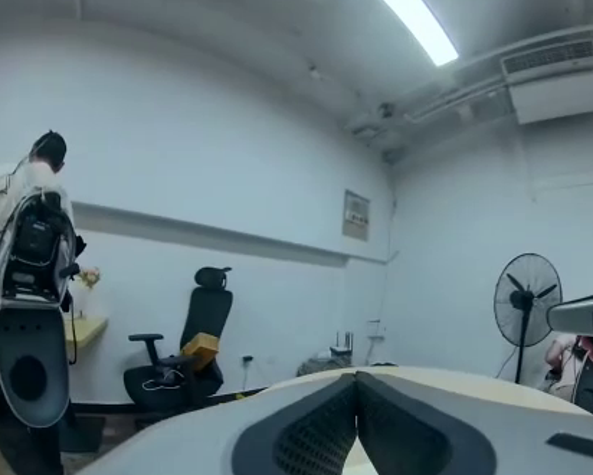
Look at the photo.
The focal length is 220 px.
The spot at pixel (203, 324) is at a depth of 132.3 centimeters.
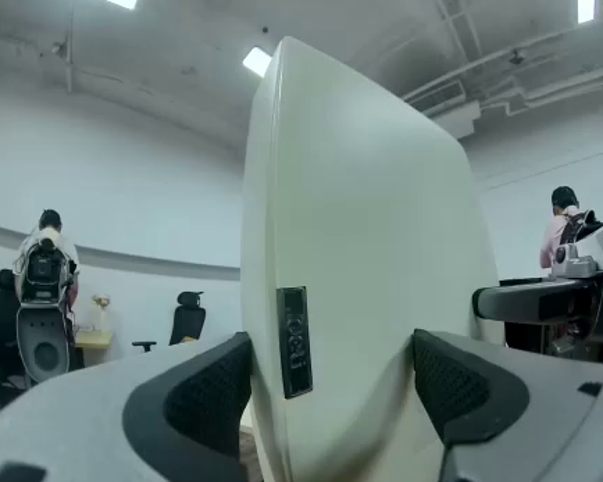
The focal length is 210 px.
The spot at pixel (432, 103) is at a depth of 167.0 centimeters.
